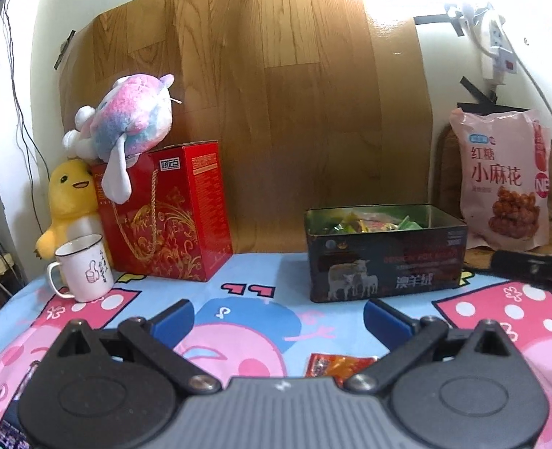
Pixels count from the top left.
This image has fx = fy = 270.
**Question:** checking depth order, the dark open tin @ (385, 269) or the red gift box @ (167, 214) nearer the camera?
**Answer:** dark open tin

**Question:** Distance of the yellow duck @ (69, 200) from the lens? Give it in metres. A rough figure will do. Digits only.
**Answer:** 0.35

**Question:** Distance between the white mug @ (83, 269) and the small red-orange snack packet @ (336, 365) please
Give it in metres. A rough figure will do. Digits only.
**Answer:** 0.36

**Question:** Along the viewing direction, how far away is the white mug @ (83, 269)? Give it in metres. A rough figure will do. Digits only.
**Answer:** 0.32

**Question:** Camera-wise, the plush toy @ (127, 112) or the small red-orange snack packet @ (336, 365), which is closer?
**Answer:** small red-orange snack packet

